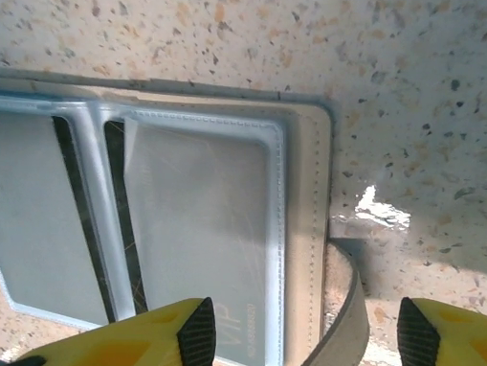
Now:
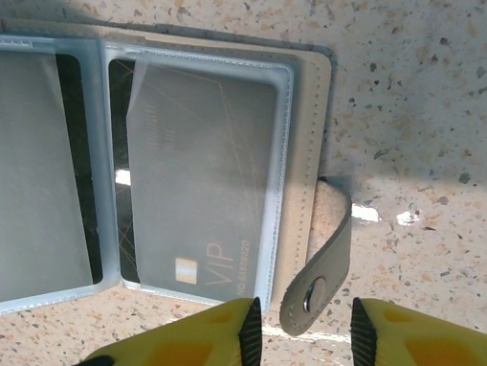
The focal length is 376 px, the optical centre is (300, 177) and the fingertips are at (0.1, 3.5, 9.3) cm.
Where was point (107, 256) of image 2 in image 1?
[121, 305]
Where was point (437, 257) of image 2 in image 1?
out of view
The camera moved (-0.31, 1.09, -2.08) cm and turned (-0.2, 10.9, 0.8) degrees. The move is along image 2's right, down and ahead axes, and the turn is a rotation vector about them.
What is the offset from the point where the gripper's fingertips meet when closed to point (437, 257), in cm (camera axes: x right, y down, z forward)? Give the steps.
Match in image 1: out of view, so can't triangulate
Depth by eye ≈ 13.6 cm
Right of the camera = (x - centre x) × depth / focal length = (437 - 300) × 13.6 / 376 = 5.0 cm
Down from the camera = (y - centre y) × depth / focal length = (257 - 177) × 13.6 / 376 = 2.9 cm
Offset = (right, down, depth) - fingertips = (5.0, 2.9, 13.6) - (0.1, 3.5, 9.3) = (4.9, -0.6, 4.3) cm
Between the fingers? no
